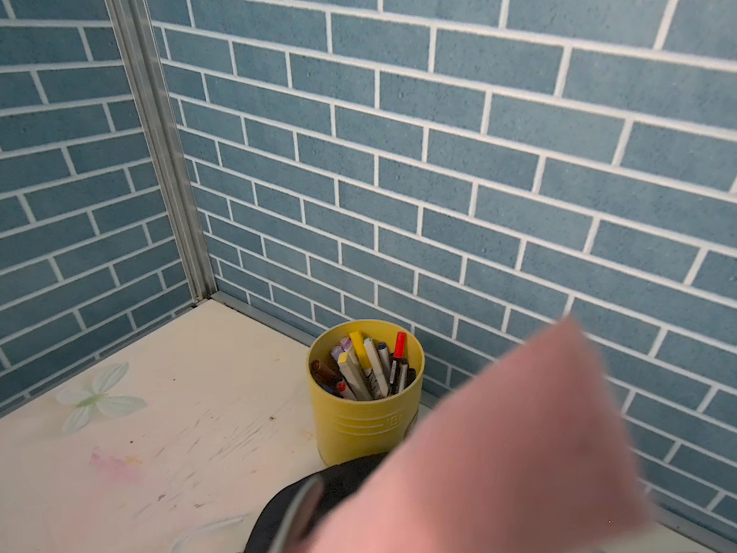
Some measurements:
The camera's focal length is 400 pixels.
**Question:** Which sits in front relative to the camera, the spot at pixel column 213, row 19 or the yellow pen cup located at column 364, row 405?
**Answer:** the yellow pen cup located at column 364, row 405

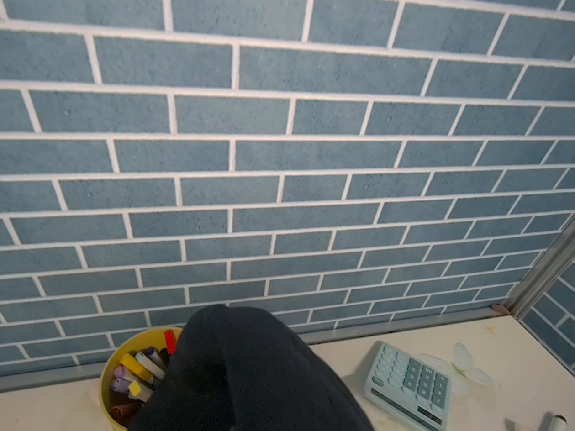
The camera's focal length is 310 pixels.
**Question:** Which sits in front relative to the camera, the calculator located at column 409, row 389 or the yellow cup located at column 110, row 389?
**Answer:** the yellow cup

